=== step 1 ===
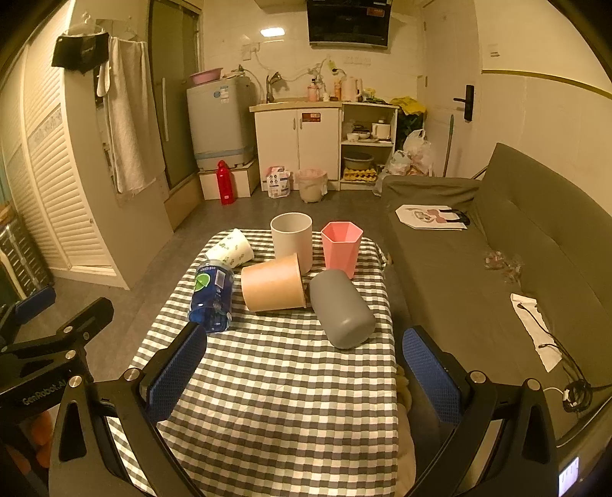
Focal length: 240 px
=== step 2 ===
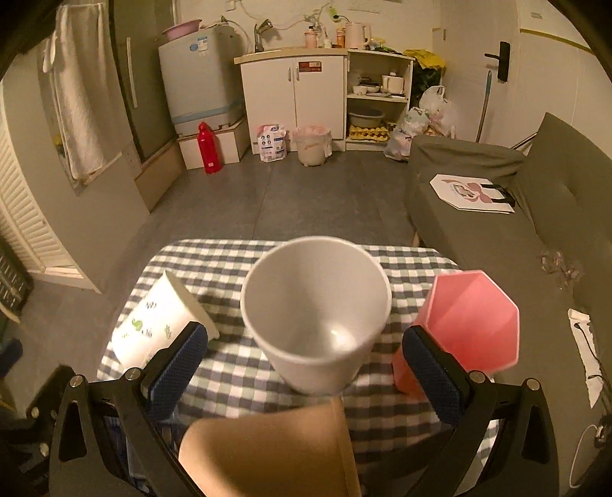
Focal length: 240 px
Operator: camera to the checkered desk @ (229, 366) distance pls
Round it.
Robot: 0.18 m
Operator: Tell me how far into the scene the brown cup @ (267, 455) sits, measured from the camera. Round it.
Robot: 0.08 m
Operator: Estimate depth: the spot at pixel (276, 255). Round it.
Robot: 0.13 m
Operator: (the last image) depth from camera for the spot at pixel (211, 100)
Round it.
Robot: 1.26 m
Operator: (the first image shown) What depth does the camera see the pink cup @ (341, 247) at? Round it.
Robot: 0.37 m
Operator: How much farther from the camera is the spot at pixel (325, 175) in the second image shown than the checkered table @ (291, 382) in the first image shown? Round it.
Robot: 1.13 m
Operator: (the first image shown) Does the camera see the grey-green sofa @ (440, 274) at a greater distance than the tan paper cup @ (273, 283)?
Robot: yes
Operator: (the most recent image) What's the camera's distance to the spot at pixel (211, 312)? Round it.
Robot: 0.21 m
